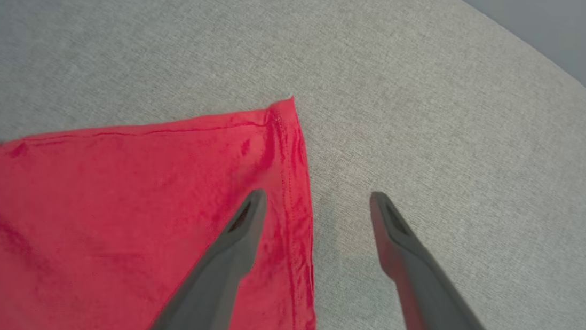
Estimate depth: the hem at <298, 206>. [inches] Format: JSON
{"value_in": 7.3}
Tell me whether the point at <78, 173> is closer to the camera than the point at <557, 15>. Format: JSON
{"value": true}
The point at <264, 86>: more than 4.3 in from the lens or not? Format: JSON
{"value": true}
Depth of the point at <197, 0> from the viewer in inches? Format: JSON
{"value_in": 7.9}
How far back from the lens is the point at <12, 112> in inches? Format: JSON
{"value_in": 7.4}
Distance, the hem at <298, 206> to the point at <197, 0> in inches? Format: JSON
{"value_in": 6.7}
